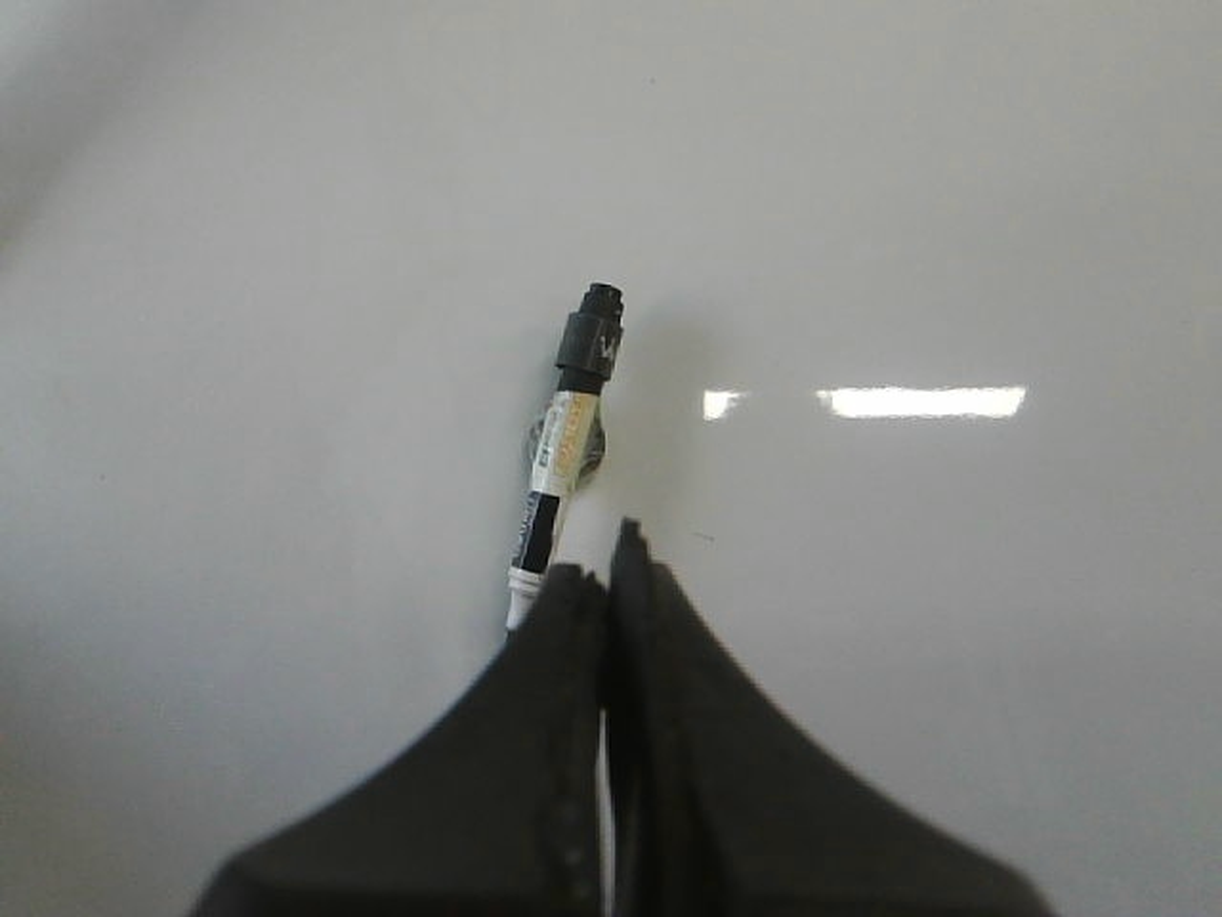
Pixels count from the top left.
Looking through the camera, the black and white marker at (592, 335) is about 13.5 in away.
